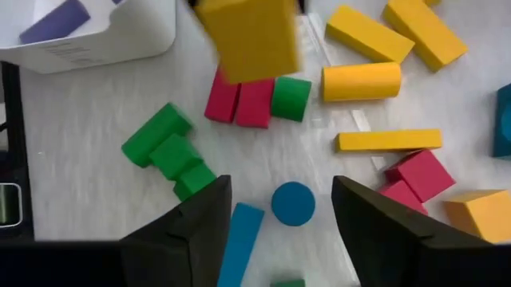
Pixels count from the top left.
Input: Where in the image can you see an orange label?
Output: I don't see an orange label.
Input: Give the pixel coordinates of a blue round block.
Output: (x=293, y=202)
